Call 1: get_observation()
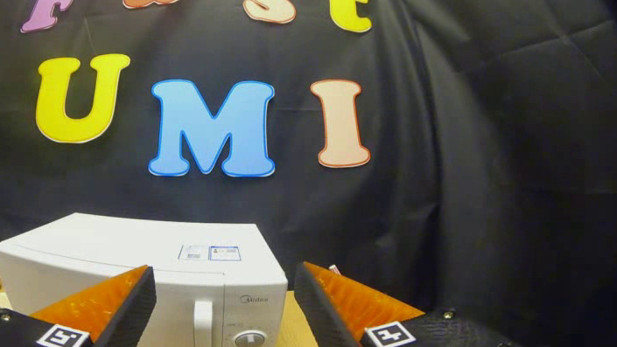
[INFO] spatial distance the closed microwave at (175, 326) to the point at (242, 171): 21 inches
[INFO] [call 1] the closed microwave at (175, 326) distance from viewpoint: 10 inches
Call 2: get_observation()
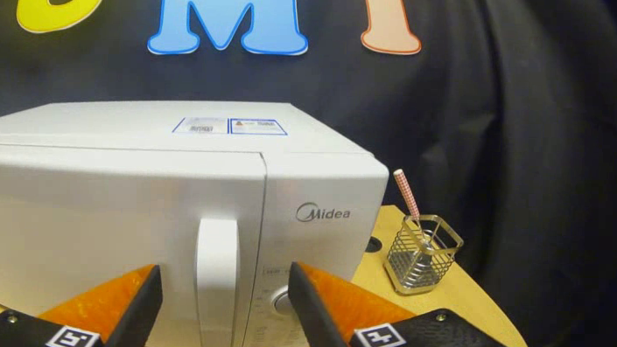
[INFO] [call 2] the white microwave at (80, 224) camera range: 5 inches
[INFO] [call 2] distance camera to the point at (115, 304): 3 inches
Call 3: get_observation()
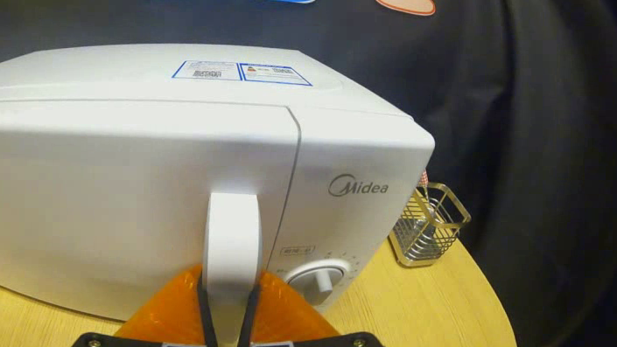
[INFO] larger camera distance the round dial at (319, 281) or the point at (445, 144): the point at (445, 144)
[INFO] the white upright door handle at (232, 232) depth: 4 inches
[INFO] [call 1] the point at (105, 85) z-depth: 24 inches
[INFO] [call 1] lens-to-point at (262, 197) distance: 30 inches
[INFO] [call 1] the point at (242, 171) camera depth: 29 inches
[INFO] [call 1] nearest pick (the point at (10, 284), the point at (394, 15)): the point at (10, 284)
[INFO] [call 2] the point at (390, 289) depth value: 15 inches
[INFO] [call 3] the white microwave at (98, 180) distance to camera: 4 inches
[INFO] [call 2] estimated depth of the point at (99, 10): 15 inches
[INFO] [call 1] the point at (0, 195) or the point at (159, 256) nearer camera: the point at (159, 256)
